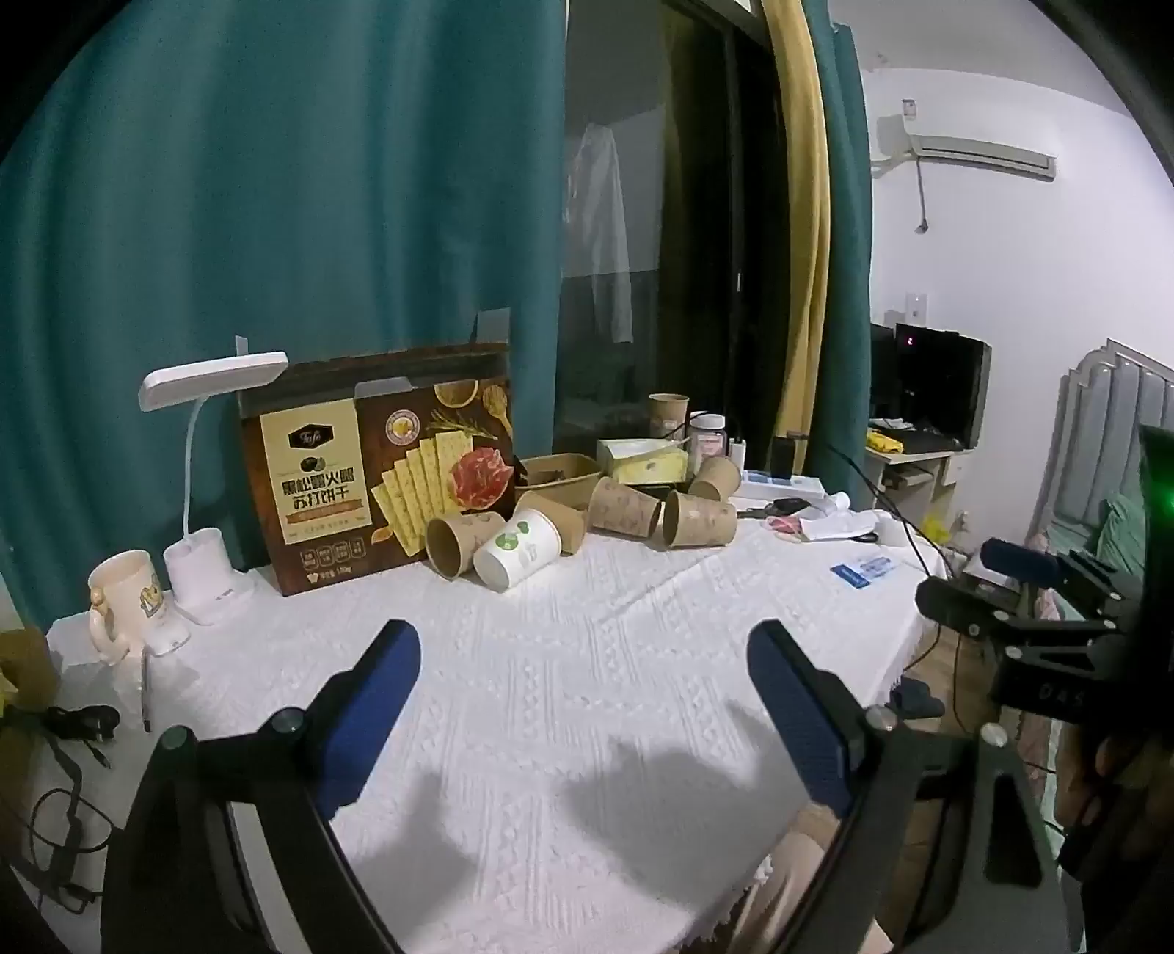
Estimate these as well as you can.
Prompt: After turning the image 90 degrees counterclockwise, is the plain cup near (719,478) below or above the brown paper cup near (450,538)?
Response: above

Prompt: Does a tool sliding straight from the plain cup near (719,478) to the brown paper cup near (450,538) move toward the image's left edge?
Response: yes

